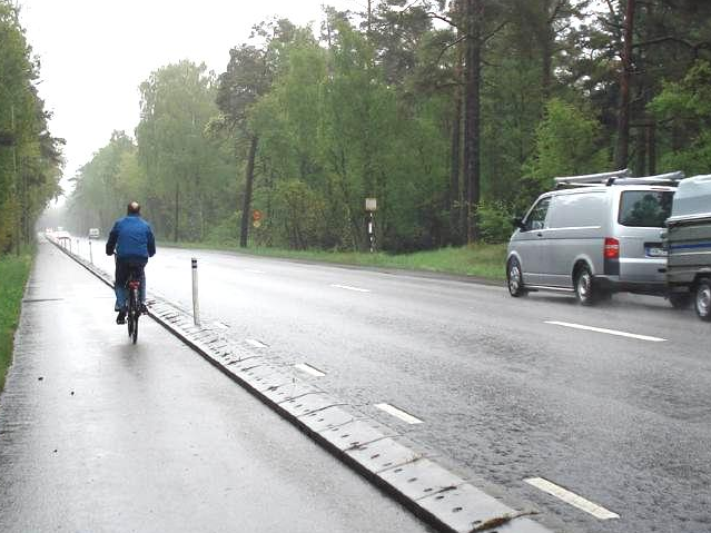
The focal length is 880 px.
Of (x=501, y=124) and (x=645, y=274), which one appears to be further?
(x=501, y=124)

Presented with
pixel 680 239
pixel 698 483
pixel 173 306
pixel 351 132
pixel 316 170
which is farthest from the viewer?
pixel 316 170

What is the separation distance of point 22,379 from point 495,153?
42012 mm

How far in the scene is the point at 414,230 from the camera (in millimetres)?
51906

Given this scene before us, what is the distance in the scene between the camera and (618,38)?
32.2 meters

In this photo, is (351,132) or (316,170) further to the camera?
(316,170)

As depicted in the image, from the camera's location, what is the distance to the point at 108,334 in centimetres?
1375

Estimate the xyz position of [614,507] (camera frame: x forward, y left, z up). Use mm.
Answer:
(4797, -1394, -1299)

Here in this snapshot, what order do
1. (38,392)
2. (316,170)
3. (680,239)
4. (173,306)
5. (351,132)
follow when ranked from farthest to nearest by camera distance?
(316,170) → (351,132) → (173,306) → (680,239) → (38,392)

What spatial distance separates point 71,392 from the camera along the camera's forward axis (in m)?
8.83

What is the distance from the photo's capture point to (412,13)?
1318 inches

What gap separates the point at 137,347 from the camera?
1204 cm

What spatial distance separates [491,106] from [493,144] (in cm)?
221

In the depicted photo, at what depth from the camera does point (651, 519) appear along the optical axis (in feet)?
15.2

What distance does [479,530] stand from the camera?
437 cm

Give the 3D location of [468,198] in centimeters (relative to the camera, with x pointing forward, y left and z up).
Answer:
(3592, -460, 276)

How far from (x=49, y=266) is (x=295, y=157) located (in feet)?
78.6

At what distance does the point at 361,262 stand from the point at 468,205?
548cm

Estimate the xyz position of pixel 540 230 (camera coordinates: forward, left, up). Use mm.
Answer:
(17350, -3608, 698)

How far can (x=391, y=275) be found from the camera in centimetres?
2806

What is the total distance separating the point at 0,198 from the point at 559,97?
23.1 meters

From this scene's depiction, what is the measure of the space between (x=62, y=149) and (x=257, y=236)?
56.2 ft

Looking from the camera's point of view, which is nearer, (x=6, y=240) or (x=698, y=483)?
(x=698, y=483)
